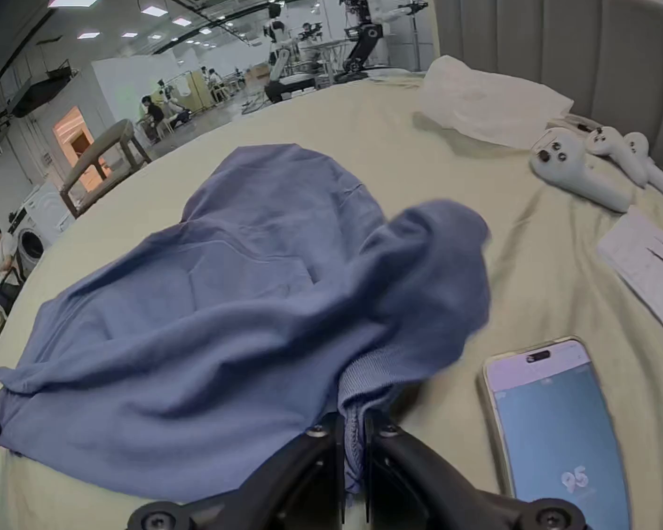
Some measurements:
Q: How far back from the lens is the spot at pixel (139, 178)? Give it in cm. A rough figure will do. Format: JSON
A: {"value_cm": 67}
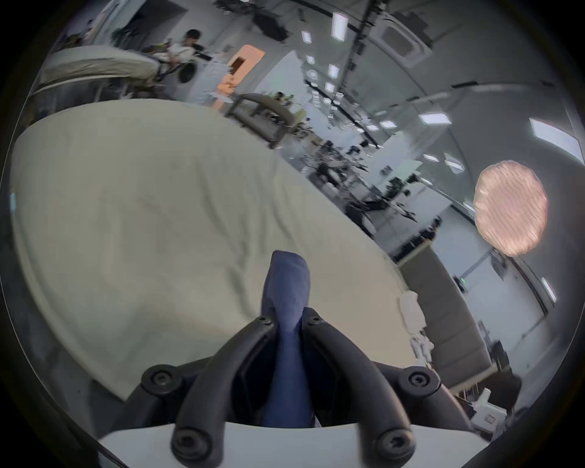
Q: How far back from the lens is the spot at pixel (291, 251)? Give it in cm. A rough figure will do. Format: JSON
A: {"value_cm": 44}
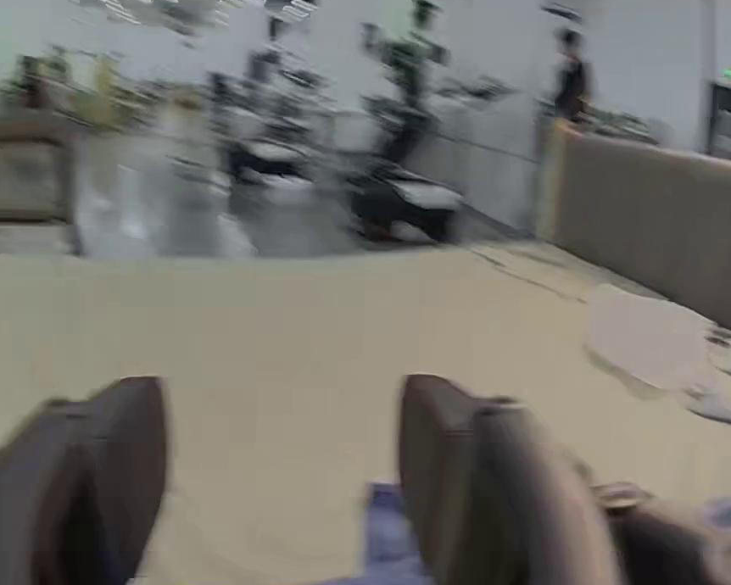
Q: How far back from the lens is the spot at pixel (496, 263)? Give it in cm. A rough figure will do. Format: JSON
A: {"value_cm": 129}
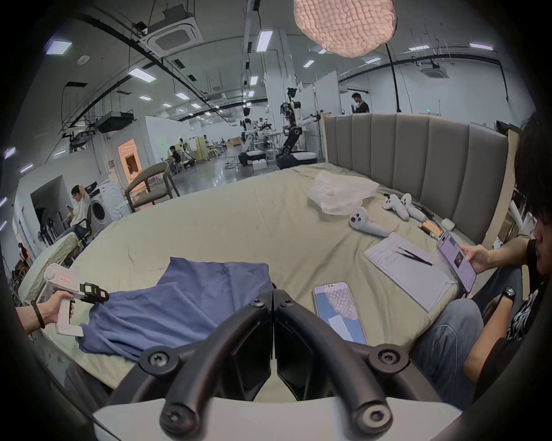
Q: How far back from the lens is the spot at pixel (376, 197)? Give it in cm. A rough figure will do. Format: JSON
A: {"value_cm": 59}
